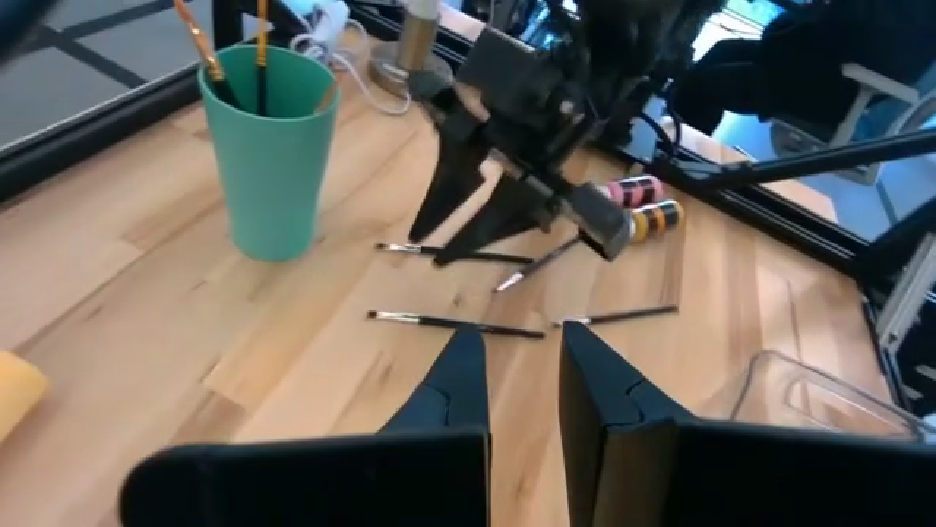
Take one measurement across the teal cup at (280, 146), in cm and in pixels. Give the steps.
Real size: about 12.4 cm
Edge pixels: (266, 77), (303, 252)
Size in the image = sqrt((303 - 266)^2 + (252 - 77)^2) = 179 px
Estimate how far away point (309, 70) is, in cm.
29.8
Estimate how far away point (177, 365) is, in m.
0.285
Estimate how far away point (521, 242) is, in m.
0.446
